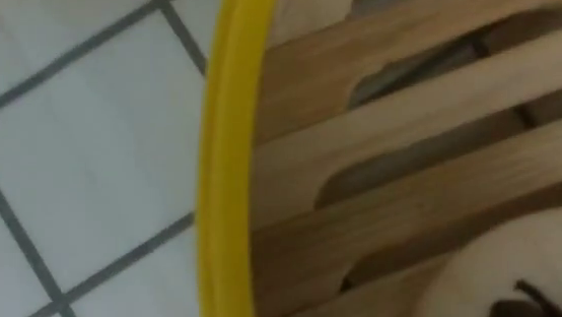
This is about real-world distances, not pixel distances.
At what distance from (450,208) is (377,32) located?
3.0cm

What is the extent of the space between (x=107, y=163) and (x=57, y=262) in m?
0.022

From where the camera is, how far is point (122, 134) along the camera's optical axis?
182 mm

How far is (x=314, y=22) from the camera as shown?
145 millimetres

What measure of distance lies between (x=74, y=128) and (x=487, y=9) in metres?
0.084

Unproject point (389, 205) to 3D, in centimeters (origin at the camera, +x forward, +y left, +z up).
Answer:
(14.2, -1.7, -0.7)

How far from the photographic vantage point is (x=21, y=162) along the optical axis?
0.181 meters

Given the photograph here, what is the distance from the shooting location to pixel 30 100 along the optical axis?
18.2cm

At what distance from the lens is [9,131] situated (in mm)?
181

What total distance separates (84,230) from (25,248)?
1.2 centimetres

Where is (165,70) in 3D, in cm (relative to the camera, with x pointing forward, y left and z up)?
(18.3, 2.3, 1.8)

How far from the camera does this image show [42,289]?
179mm

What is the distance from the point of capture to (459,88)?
0.475 ft

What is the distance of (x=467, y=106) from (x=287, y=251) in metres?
0.036

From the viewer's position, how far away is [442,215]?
14.2 cm

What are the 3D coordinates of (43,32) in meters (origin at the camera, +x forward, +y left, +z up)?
(0.183, 0.048, 0.026)

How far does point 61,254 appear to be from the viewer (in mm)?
179

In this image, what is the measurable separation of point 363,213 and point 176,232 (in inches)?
2.03
